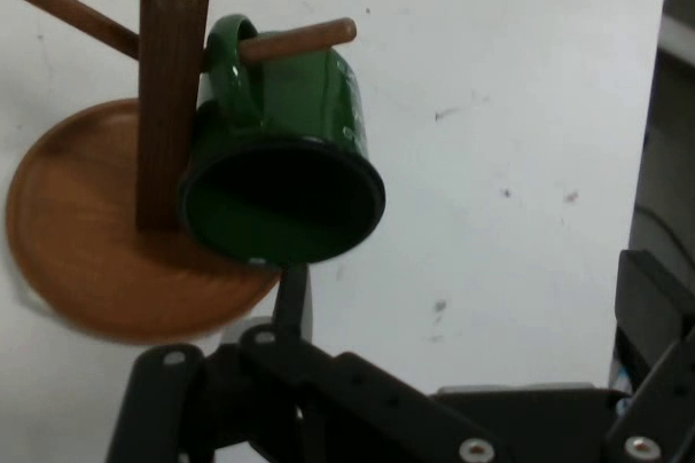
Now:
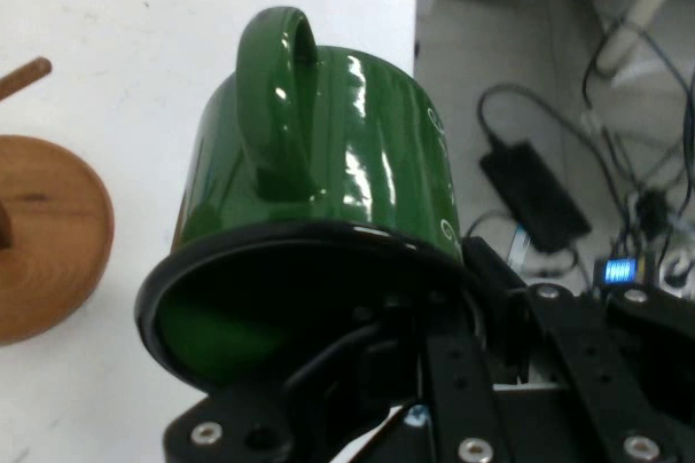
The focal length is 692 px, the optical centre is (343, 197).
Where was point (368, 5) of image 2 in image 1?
[600, 76]
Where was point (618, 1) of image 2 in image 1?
out of view
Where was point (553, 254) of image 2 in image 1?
hidden
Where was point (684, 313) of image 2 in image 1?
on the gripper
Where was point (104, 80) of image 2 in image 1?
hidden
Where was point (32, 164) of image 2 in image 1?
hidden
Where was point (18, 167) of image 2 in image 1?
hidden
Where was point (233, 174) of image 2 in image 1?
moved
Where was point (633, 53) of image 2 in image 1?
out of view
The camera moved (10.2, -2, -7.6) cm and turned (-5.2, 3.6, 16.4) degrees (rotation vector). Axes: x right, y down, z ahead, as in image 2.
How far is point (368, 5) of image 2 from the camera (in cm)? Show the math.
Same point in image 1: (600, 76)
Lens distortion: small
Corrected for the turn = (600, 76) rotated by (5.2, -3.6, -16.4) degrees = (504, -49)
Parallax in x = 504 - 368 = 136 px
Pixels from centre = 504 - 343 = 161 px
Depth = (focal length × move right - pixels from centre × move ahead) / parallax = (692 × 10.2 - 161 × (-7.6)) / 136 = (7058.4 - (-1223.6)) / 136 = 8282 / 136 = 60.9 cm
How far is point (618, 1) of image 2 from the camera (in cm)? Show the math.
Same point in image 1: out of view, so can't triangulate
Estimated depth ≈ 140.2 cm
